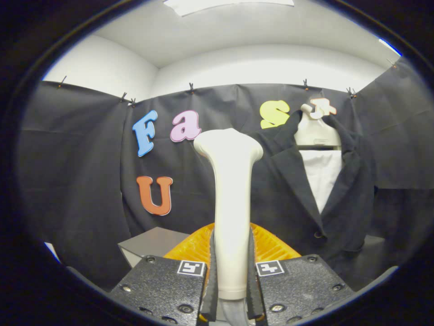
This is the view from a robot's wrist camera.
what's the real distance the white shirt @ (323,176) to the dark jacket @ (284,189)
Tell me briefly.
They're about 10.0 cm apart.

what's the real distance the pale mannequin torso @ (316,131) to the cream-white garment steamer @ (230,189)
Tell me briefly.
They're about 30.0 cm apart.

what's the real distance point (138,72) to point (187,182)
Tell me briefly.
They're about 138.9 cm apart.

what's the real distance point (319,184) to point (156,245)
Tell me briefly.
They're about 63.8 cm apart.

what's the real distance point (251,72) to point (250,96)
Tell me briefly.
They're about 33.8 cm apart.

quick q: the white shirt @ (323,176) farther from cam than the cream-white garment steamer @ (230,189)?
yep

Which is further off, point (156,245) or the dark jacket @ (284,189)? Tell me briefly.
Point (156,245) lies farther out.

Is point (331,182) nearer to the camera than the pale mannequin torso @ (316,131), or the other way round? Tell me briefly.
The nearer one is point (331,182).

